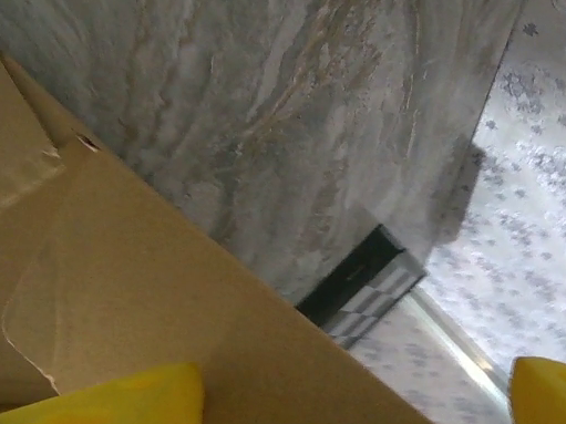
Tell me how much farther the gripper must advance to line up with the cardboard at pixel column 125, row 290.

roughly 0.020 meters

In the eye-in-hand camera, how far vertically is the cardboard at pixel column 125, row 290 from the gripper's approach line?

up: 0.010 meters

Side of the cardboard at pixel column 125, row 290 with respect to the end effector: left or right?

left

